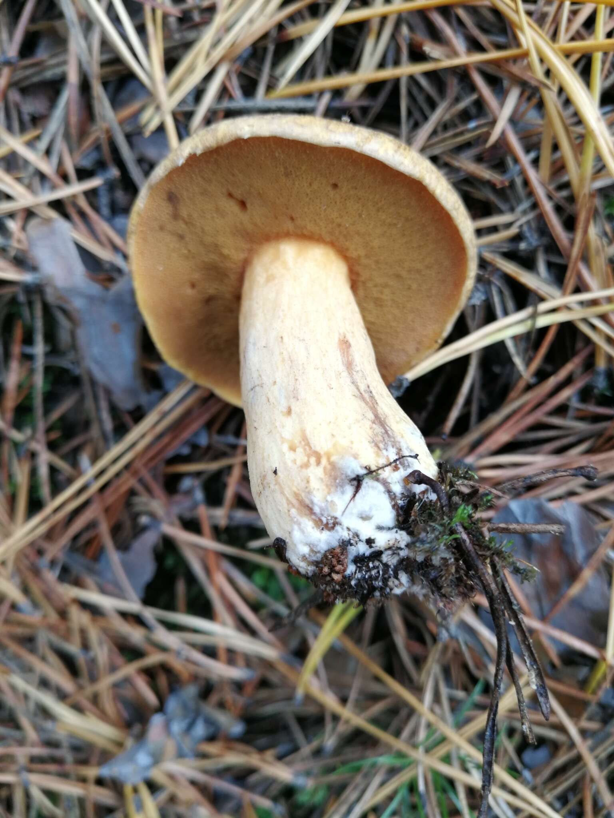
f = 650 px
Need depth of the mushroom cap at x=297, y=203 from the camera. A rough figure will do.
About 14 cm.
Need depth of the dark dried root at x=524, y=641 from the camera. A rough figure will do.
About 13 cm.
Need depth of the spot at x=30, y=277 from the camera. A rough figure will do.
About 17 cm.
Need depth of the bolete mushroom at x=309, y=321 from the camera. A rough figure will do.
About 14 cm.
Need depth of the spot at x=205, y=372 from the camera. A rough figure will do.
About 18 cm.
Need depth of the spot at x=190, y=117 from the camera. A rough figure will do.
About 17 cm.
